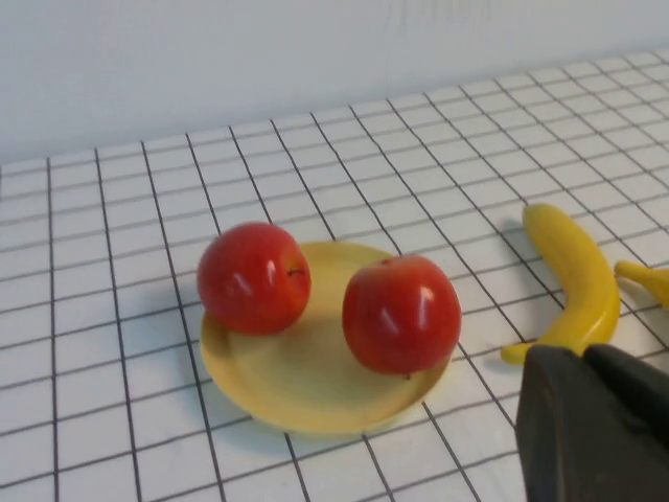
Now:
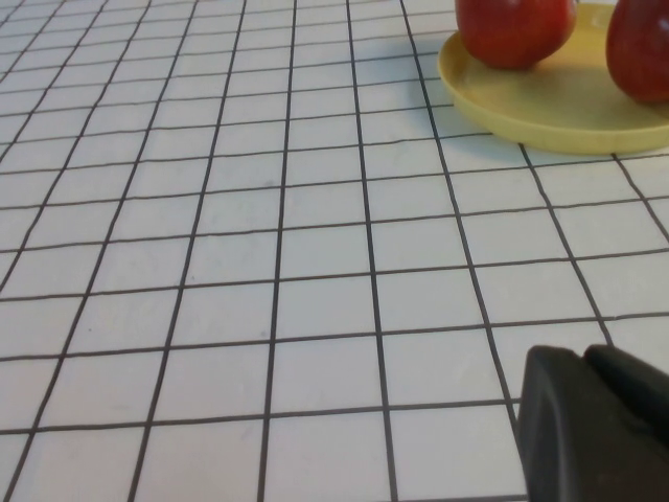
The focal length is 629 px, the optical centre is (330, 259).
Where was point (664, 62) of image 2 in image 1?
[389, 356]
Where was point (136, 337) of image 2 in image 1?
out of view
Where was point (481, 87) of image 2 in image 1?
[245, 352]
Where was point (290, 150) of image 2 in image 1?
[60, 469]
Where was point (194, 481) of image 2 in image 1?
out of view
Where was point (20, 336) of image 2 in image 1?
out of view
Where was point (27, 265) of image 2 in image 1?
out of view
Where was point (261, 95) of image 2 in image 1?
[23, 385]
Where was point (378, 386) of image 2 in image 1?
out of view
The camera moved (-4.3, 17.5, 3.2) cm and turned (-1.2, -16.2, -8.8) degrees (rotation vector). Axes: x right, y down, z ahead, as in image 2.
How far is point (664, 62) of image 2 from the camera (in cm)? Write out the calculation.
Match in image 1: (389, 356)
Lens distortion: small
Without the rotation = (389, 356) rotated by (1.2, 16.2, 8.8) degrees = (561, 371)
Parallax in y = 371 − 62 = 309 px
Pixels from centre = 371 − 259 = 112 px
Depth = (focal length × move down − pixels from centre × move ahead) / parallax = (629 × 17.5 − 112 × 3.2) / 309 = (11007.5 − 358.4) / 309 = 10649.1 / 309 = 34.5 cm
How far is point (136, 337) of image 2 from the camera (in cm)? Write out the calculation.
Match in image 1: out of view, so can't triangulate
Estimated depth ≈ 29.9 cm
